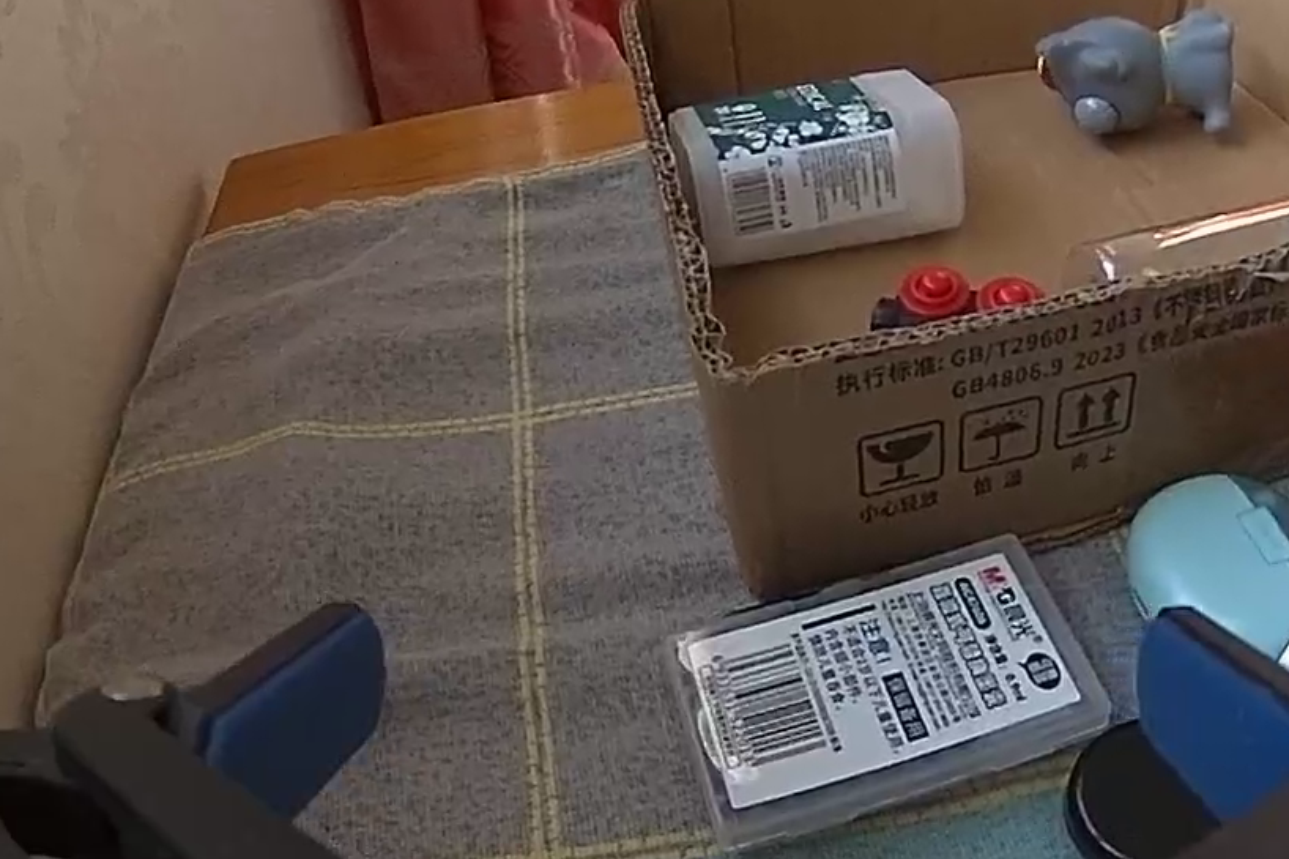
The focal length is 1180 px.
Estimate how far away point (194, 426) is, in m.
0.356
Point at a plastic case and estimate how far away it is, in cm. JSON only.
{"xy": [900, 684], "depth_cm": 24.6}
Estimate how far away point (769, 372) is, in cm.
24.3
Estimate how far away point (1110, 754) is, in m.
0.234
